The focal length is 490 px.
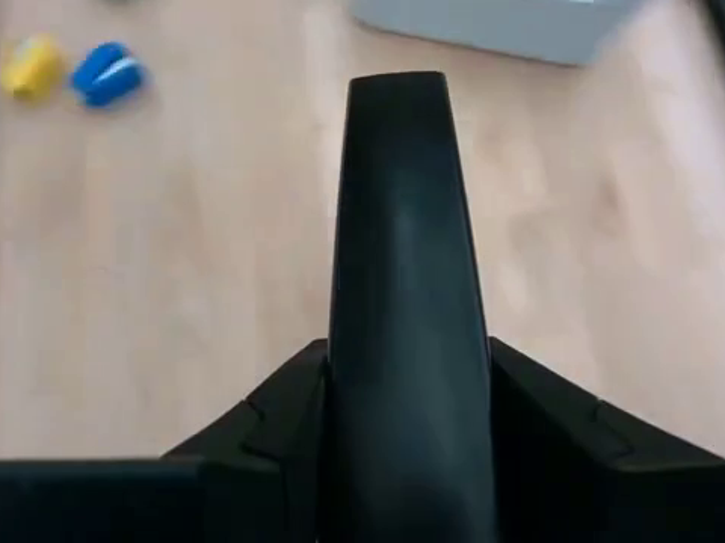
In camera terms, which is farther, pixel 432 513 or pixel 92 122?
pixel 92 122

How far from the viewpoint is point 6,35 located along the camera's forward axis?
11.86 inches

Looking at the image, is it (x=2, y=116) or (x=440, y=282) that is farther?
(x=2, y=116)

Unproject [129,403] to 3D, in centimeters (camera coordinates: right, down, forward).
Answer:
(-12.1, 6.9, 25.0)

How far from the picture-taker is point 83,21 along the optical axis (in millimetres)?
310

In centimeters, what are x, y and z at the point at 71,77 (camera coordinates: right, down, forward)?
(-17.0, -11.3, 28.1)

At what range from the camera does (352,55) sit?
32.6 centimetres

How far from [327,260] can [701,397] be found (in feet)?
0.764

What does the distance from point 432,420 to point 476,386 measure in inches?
0.43

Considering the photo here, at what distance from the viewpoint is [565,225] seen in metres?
0.308

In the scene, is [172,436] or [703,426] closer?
[172,436]

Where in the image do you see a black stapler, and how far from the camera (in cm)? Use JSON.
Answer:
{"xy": [407, 302], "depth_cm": 10.1}

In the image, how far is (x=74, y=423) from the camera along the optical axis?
24.5 centimetres

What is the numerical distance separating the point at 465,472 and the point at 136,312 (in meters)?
0.231

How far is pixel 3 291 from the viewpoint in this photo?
0.259 metres

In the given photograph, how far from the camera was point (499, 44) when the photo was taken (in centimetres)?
32.7

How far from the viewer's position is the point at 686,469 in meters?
0.046

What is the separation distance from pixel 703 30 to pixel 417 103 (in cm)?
34.7
